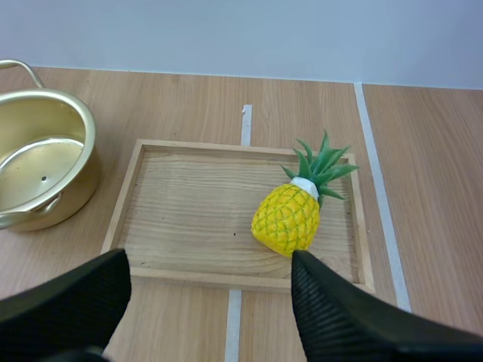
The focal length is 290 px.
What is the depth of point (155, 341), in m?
0.27
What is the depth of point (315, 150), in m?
0.38
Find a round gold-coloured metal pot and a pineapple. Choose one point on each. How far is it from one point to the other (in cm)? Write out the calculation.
Round gold-coloured metal pot: at (49, 162), depth ~ 35.5 cm
Pineapple: at (287, 216), depth ~ 25.8 cm
Difference in the image plane ~ 28.2 cm
Depth difference = 35.5 - 25.8 = 9.7 cm
Total distance = sqrt(difference in the image plane**2 + depth difference**2) = sqrt(28.2**2 + 9.7**2) = 29.8 cm
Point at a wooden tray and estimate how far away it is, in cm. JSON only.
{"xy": [190, 196], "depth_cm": 33.1}
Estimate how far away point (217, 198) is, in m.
0.33
